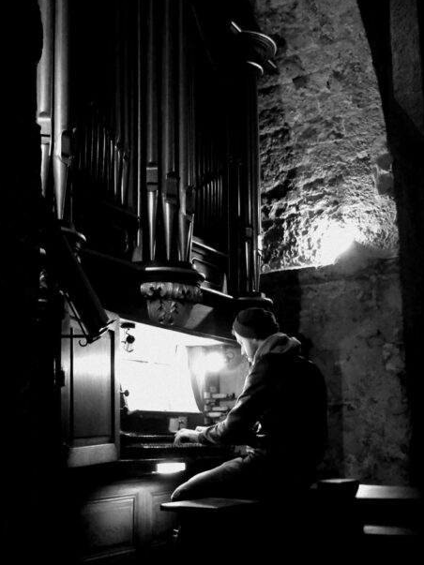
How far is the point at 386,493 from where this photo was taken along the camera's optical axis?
2262 mm

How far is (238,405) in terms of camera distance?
473cm

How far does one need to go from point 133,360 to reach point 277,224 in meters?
2.89

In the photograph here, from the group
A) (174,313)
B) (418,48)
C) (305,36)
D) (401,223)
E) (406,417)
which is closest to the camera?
(418,48)

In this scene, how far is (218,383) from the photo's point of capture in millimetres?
7835

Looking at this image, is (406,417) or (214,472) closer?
(214,472)

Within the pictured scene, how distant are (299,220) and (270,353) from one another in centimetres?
409

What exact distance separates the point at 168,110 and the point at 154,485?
3.44 meters

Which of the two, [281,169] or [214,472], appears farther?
[281,169]

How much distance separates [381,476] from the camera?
291 inches

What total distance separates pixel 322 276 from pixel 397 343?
1168 millimetres

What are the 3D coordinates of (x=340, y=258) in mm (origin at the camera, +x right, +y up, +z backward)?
(1503, 278, -8158)

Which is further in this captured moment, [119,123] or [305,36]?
[305,36]

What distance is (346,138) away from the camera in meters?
8.60

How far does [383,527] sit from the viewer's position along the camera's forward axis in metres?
2.04

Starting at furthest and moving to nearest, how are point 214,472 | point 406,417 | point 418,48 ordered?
point 406,417
point 214,472
point 418,48

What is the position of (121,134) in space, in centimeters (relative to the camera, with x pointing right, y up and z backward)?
(-82, 133, -624)

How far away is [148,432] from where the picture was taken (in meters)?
6.51

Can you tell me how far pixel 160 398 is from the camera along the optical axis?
735 cm

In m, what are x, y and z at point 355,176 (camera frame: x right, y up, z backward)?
(1.72, 1.27, -8.47)

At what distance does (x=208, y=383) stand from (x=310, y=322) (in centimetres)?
140

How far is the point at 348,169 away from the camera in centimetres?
853

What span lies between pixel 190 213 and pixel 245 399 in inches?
86.9
